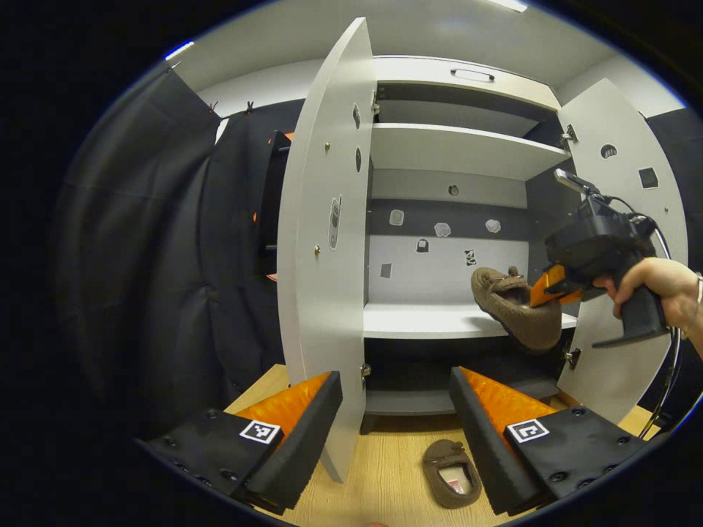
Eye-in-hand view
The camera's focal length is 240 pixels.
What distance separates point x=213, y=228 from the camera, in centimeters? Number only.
95.0

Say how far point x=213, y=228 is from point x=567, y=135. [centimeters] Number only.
137.1

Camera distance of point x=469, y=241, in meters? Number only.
0.688

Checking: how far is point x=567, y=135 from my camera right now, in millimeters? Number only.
326

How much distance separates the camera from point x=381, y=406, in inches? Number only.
17.2

